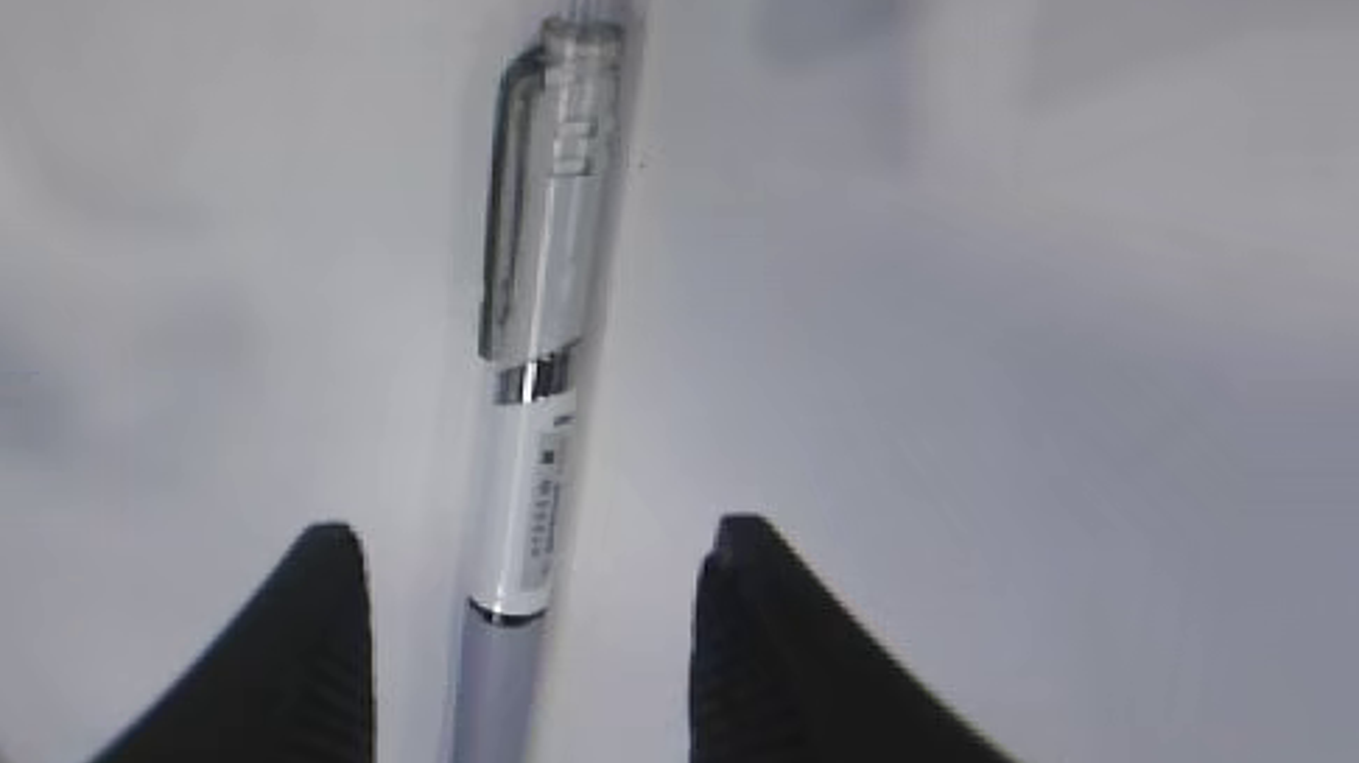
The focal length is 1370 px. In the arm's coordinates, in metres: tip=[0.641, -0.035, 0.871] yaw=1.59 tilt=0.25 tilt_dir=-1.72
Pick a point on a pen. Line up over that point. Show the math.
Pen: at (560, 88)
Where the gripper would land: (644, 263)
Offset right in the picture ≈ -0.012 m
Offset up in the picture ≈ 0.024 m
Picture right, in the arm's axes = (cos(yaw), sin(yaw)) = (cos(1.59), sin(1.59)) = (-0.019, 1.000)
Picture up, in the arm's axes = (-sin(yaw), cos(yaw)) = (-1.000, -0.019)
Move = offset right * picture right + offset up * picture up = -0.012 * (-0.019, 1.000) + 0.024 * (-1.000, -0.019) = (-0.024, -0.012) m
New position = tip + move = (0.641, -0.035) + (-0.024, -0.012) = (0.617, -0.047) m
Distance to move = sqrt((-0.024)^2 + (-0.012)^2) = 0.027 m
Already lined up (within 0.02 m)? 0.027 >= 0.02, so no
